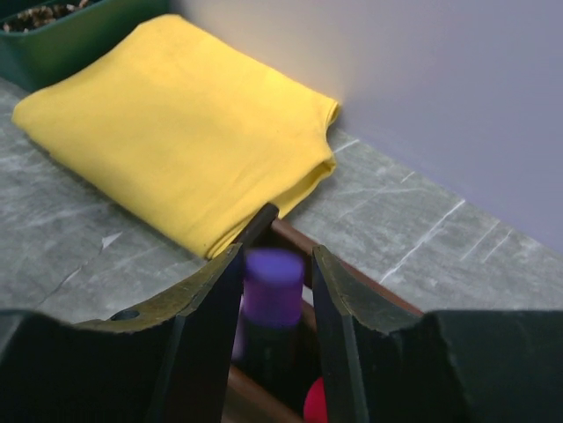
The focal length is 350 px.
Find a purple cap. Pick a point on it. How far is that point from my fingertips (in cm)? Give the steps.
Where the fingertips would meet: pixel (275, 252), depth ≈ 14.9 cm
Purple cap: pixel (274, 275), depth ≈ 12.8 cm
Ahead = object depth − fingertip depth = 12.8 − 14.9 = -2.1 cm
Right of the fingertips ≈ 0.0 cm
Down from the fingertips ≈ 0.6 cm
Straight-line distance = √(ahead² + right² + down²) = √((-2.1)² + 0.0² + 0.6²) = 2.2 cm
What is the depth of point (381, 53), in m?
0.368
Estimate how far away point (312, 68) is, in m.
0.427
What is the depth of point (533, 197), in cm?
37.6
